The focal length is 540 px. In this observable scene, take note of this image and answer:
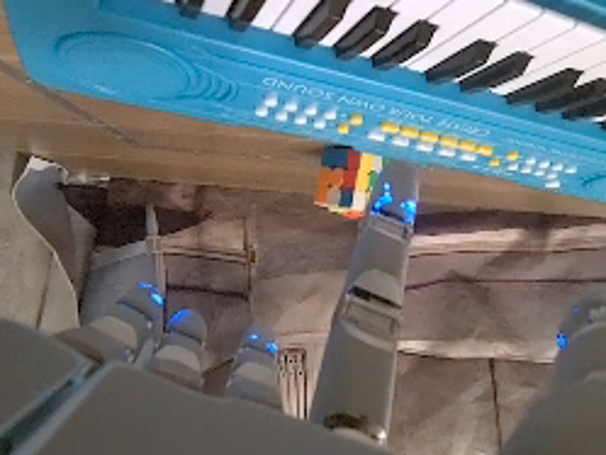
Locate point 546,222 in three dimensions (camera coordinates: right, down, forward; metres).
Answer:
(0.385, -0.005, 0.853)

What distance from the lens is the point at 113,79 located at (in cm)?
26.2

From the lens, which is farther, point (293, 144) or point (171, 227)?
point (171, 227)

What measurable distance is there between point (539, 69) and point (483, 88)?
0.98 inches

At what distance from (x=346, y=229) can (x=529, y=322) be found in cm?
32.5

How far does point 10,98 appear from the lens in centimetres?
51.7

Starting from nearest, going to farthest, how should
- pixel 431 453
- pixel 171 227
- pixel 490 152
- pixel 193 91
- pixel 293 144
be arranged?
pixel 193 91 → pixel 490 152 → pixel 293 144 → pixel 431 453 → pixel 171 227

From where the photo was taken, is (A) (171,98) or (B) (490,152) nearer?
(A) (171,98)

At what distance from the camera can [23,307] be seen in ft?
2.788

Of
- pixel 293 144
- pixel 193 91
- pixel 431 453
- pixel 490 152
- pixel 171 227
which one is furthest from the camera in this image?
pixel 171 227

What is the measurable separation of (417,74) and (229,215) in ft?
2.186

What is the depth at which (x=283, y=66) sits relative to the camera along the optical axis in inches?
9.47

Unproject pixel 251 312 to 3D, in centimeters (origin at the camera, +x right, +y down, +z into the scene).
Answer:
(-8.1, 12.7, 85.3)

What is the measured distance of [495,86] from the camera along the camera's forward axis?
25.1 cm

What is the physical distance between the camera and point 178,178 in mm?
871

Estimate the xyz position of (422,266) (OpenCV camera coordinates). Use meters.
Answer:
(0.193, 0.060, 0.870)

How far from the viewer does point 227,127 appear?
0.533 m

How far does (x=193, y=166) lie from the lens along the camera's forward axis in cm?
75.5

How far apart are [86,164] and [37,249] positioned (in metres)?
0.167

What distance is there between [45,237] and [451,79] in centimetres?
75.2

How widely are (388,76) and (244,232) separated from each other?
2.140 ft

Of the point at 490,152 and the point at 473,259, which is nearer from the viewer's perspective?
the point at 490,152

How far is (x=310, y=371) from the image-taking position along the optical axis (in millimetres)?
828
